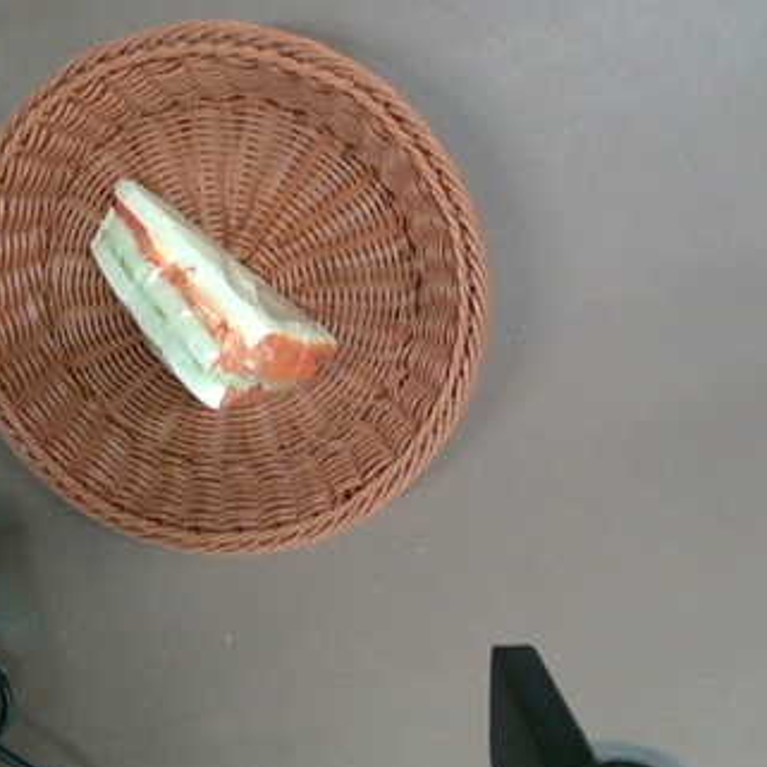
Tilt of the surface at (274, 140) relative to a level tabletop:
3°
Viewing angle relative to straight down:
14°
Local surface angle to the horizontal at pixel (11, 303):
56°
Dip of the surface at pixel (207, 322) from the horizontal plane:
29°
